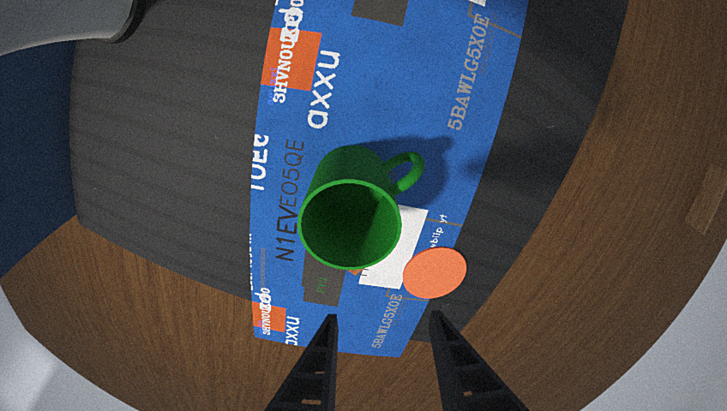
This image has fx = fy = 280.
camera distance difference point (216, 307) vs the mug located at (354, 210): 94.2cm.
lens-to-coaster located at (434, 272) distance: 36.9cm.
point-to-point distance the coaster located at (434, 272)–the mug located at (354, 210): 14.3cm.
